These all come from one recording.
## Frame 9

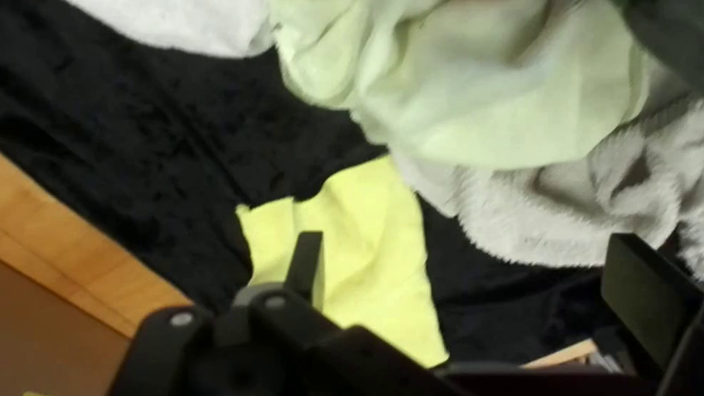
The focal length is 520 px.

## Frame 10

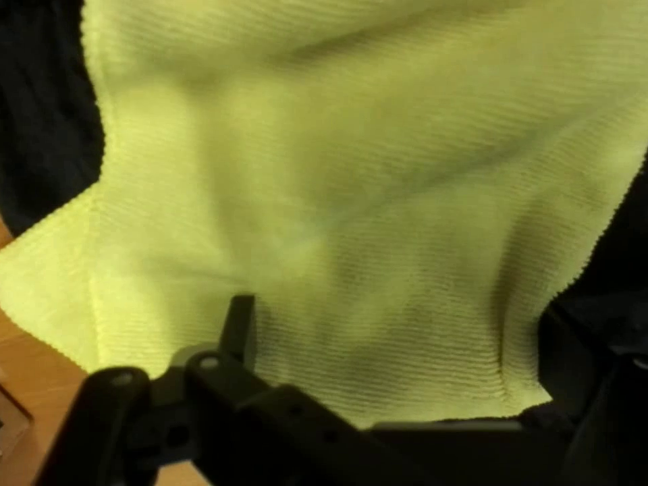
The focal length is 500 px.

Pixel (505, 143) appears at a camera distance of 132 mm.
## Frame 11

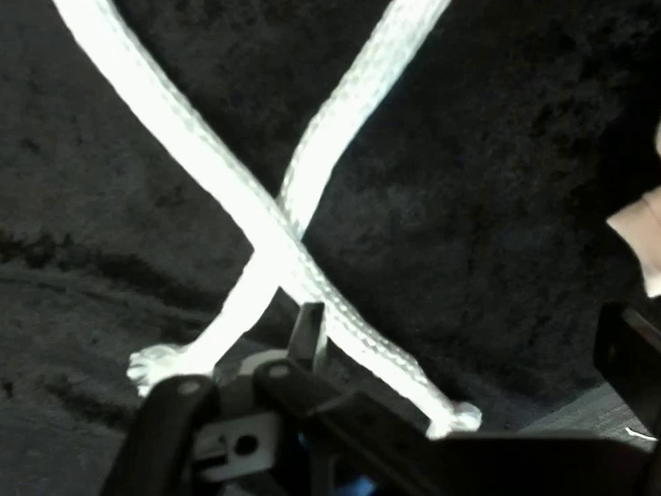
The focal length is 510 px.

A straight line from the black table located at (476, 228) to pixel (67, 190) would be 142 mm long.
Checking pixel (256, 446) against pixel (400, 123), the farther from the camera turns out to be pixel (400, 123).
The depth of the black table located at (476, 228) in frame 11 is 176 mm.
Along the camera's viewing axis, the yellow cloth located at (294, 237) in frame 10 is 150 mm out.
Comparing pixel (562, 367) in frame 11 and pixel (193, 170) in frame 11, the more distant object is pixel (562, 367) in frame 11.
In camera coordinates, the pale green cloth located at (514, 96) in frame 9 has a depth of 252 mm.
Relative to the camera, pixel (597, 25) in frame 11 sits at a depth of 146 mm.
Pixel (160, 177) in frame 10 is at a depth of 140 mm.
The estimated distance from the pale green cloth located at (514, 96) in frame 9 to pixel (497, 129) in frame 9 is 22 mm.
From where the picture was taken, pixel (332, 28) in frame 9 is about 257 mm away.
